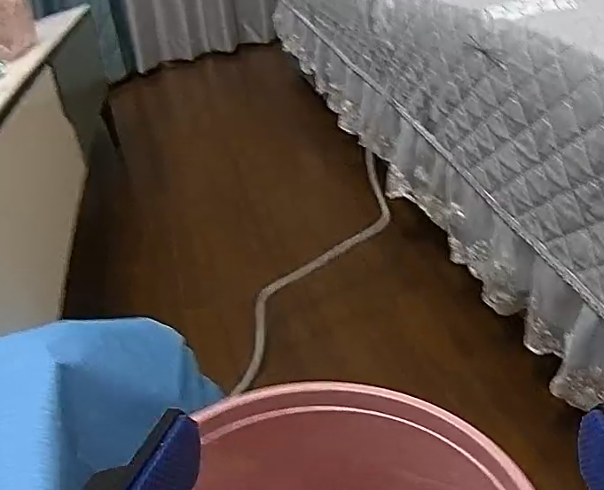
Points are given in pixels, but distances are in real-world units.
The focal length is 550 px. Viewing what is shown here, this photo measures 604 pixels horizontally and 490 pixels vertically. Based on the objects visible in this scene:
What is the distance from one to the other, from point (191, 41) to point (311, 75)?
95.6 cm

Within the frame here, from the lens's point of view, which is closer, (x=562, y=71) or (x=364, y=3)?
(x=562, y=71)

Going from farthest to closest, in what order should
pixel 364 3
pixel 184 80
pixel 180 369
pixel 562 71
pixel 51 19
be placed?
pixel 184 80
pixel 51 19
pixel 364 3
pixel 180 369
pixel 562 71

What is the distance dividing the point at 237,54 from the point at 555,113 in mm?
1807

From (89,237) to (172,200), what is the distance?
0.197 meters

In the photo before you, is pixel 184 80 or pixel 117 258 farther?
pixel 184 80

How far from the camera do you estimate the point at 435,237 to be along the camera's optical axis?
896 millimetres

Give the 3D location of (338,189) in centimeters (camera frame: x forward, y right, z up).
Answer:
(107.6, 7.1, 11.1)

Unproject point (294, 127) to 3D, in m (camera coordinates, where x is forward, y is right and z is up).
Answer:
(1.371, -0.025, 0.300)

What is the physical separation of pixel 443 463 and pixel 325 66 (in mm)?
1003

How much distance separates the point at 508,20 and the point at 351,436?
0.414 metres

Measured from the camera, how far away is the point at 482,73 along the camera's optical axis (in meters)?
0.536

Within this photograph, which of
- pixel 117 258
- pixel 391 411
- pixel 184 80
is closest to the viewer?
pixel 391 411

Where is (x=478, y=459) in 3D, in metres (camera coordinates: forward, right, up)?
(0.270, 0.094, -0.117)

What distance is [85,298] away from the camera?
0.912 metres

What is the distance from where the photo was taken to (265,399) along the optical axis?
1.056 feet

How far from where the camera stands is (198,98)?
1.686m

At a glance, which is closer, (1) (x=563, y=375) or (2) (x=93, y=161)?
(1) (x=563, y=375)

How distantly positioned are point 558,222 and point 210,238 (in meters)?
0.673

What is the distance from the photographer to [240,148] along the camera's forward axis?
1316mm

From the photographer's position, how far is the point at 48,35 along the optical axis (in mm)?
901

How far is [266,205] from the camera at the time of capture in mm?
1067

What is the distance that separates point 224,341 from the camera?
775 mm
